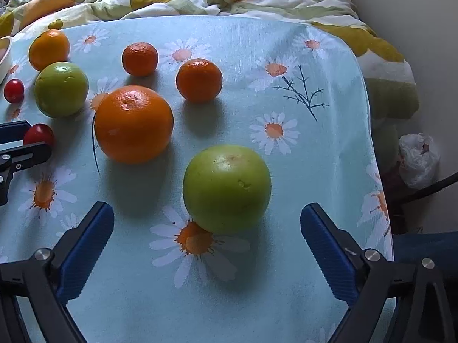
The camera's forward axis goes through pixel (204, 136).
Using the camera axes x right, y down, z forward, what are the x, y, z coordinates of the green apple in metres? (0.011, 0.023, 0.114)
